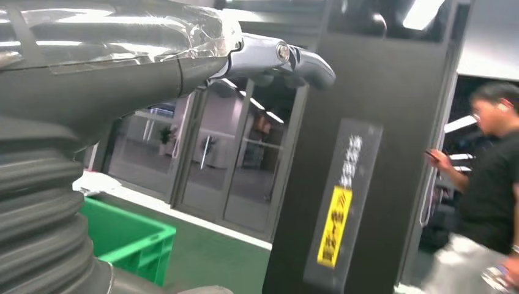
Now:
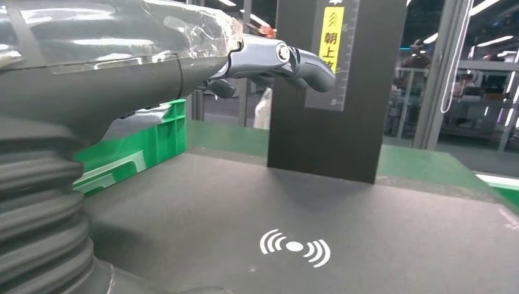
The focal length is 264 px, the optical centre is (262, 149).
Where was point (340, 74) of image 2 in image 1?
[342, 247]
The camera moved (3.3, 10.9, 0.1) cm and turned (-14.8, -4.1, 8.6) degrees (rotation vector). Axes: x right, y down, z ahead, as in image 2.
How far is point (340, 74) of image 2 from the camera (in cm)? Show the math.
In image 1: (342, 247)
Lens distortion: small
Corrected for the turn = (342, 247) rotated by (14.8, 4.1, -8.6) degrees = (367, 163)
Shift in y = 163 - 74 = 89 px
Pixels from centre = 163 - 149 = 14 px
Depth = (focal length · move down - pixels from centre · move ahead) / shift = (264 · 10.9 - 14 · 0.1) / 89 = (2877.6 - 1.4) / 89 = 2876.2 / 89 = 32.3 cm
